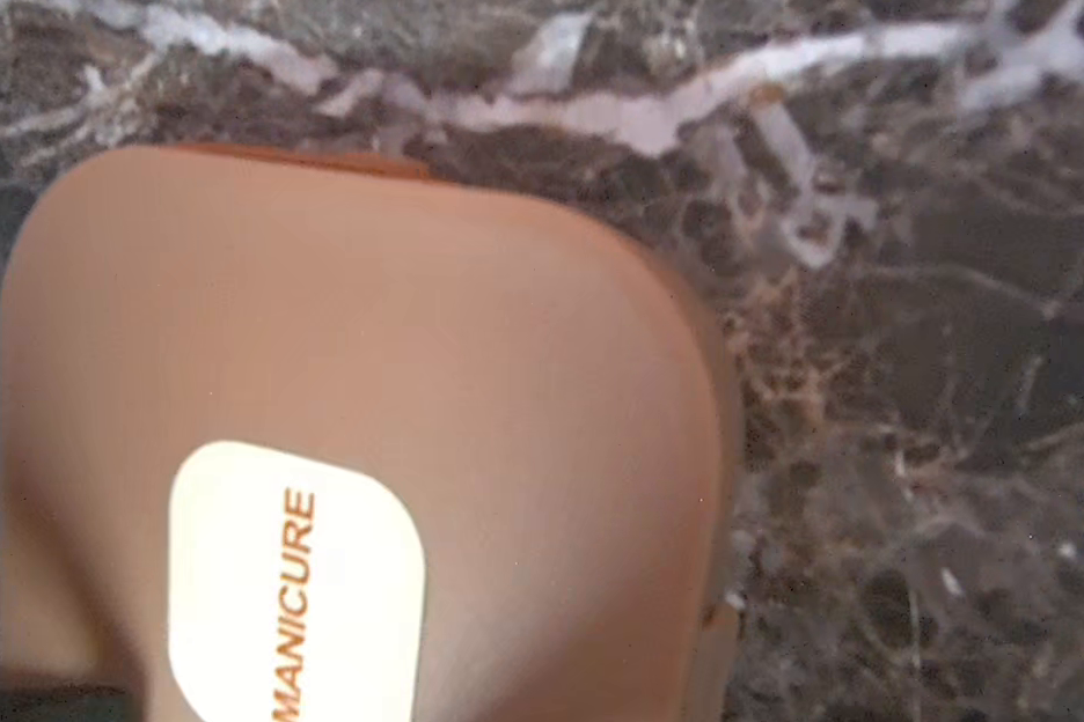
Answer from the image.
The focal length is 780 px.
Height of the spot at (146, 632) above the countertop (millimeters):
27
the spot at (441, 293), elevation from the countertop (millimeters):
28
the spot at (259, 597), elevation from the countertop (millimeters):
27
